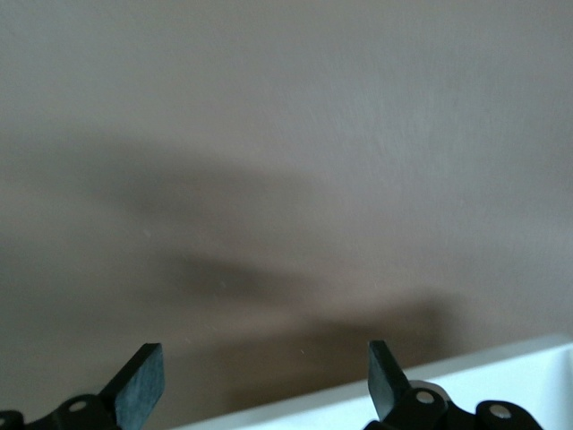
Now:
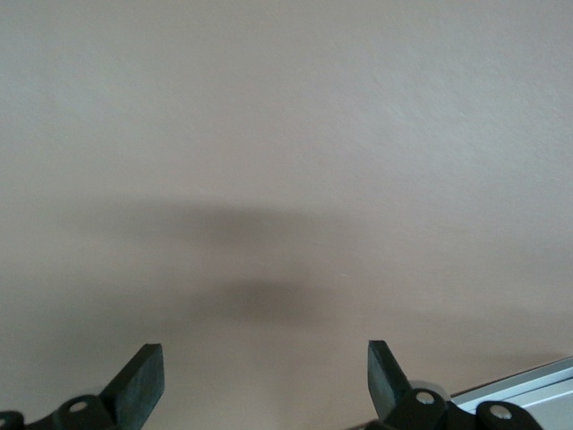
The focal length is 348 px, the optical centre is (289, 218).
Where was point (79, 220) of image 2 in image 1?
out of view
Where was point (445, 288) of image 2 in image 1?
hidden
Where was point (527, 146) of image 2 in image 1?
[513, 254]
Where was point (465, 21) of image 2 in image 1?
[480, 114]
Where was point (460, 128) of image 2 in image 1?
[453, 225]
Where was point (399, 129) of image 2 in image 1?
[391, 214]
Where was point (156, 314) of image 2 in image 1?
[75, 373]
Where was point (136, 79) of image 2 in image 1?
[88, 95]
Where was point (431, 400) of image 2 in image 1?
on the gripper
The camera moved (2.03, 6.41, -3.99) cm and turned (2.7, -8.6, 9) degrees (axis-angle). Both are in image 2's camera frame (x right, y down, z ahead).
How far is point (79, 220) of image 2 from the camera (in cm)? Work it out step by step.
Match in image 1: out of view, so can't triangulate
Depth ~ 30.8 cm
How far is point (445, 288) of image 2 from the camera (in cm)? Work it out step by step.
Match in image 1: hidden, so can't triangulate
Depth ~ 28.7 cm
